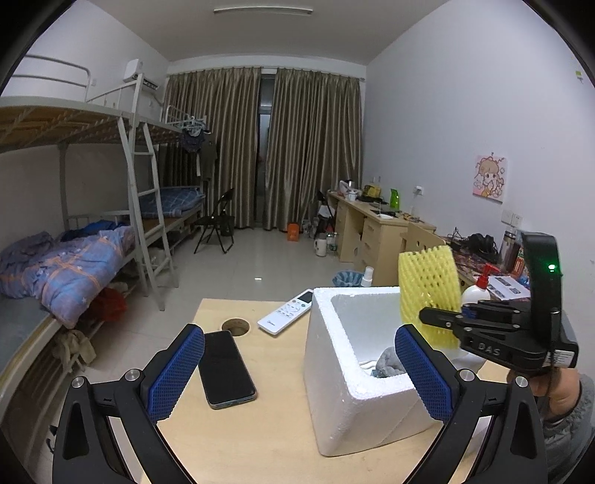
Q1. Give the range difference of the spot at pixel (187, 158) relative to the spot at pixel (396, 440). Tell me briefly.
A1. 2.85 m behind.

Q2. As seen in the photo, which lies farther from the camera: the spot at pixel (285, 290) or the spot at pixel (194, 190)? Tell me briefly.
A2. The more distant is the spot at pixel (194, 190).

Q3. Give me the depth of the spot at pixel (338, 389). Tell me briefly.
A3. That's 0.17 m.

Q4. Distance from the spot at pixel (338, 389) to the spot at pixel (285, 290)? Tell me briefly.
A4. Close to 1.87 m.

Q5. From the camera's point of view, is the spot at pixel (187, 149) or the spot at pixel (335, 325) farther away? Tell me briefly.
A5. I think the spot at pixel (187, 149).

